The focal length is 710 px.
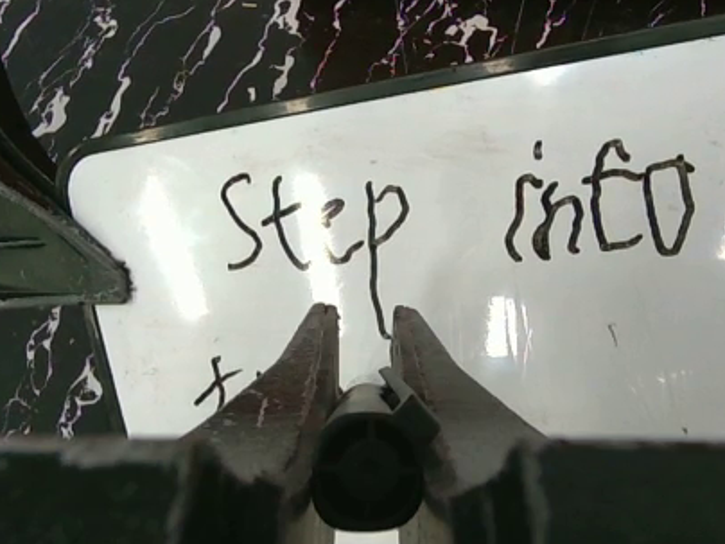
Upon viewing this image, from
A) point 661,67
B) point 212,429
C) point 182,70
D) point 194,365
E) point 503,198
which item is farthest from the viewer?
point 182,70

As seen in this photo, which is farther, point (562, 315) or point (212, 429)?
point (562, 315)

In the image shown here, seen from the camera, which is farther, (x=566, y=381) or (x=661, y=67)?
(x=566, y=381)

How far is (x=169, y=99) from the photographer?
1.507 ft

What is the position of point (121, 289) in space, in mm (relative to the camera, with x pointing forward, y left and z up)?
(260, 88, -6)

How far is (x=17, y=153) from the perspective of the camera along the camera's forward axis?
0.272 m

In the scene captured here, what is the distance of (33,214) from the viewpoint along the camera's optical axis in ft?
0.838

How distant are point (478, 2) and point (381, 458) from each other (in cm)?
36.4

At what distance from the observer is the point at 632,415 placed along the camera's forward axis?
0.212m

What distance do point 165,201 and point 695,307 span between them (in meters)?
0.176

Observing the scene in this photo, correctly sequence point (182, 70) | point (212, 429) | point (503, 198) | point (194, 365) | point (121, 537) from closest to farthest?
point (121, 537)
point (212, 429)
point (503, 198)
point (194, 365)
point (182, 70)

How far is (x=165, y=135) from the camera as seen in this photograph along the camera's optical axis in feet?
0.802

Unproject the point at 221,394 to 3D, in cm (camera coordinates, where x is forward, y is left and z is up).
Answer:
(26.0, 5.1, -4.4)

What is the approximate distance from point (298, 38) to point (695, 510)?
0.439 m

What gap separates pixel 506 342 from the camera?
22.0cm

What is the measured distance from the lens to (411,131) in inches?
8.45

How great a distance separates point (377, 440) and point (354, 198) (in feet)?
0.481

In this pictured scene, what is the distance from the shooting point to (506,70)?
0.661 ft

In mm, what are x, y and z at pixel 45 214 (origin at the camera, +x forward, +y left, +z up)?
(256, 115, 21)

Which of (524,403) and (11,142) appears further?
(11,142)

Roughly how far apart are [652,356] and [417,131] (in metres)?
0.097

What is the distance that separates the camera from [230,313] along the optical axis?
25.0 cm

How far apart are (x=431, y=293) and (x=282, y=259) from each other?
52 mm
